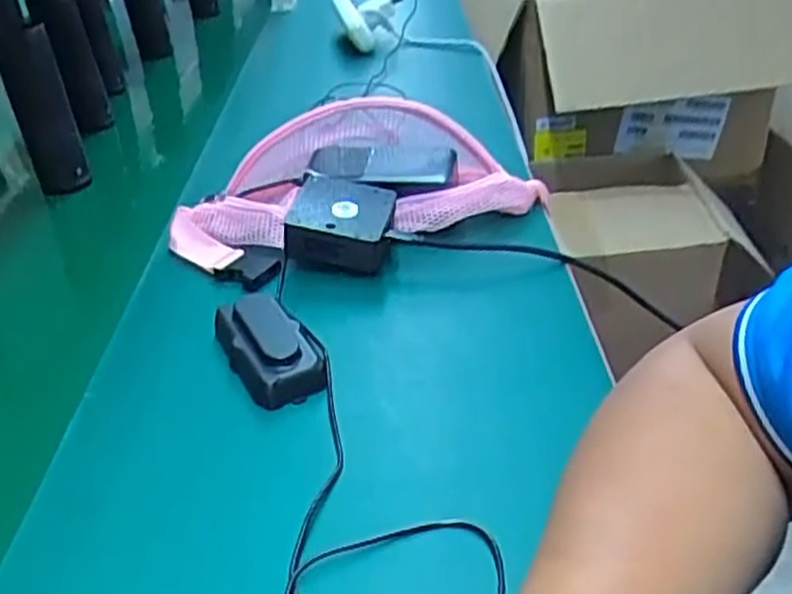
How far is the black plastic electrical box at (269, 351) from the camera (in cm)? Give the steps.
Edges: (244, 296), (297, 402)
Real span: about 8.1 cm
Span in the image = sqrt((297 - 244)^2 + (402 - 296)^2) = 119 px
Focal length: about 780 px
Depth = focal length * real span / span in the image = 780 * 8.1 / 119 = 53.1 cm
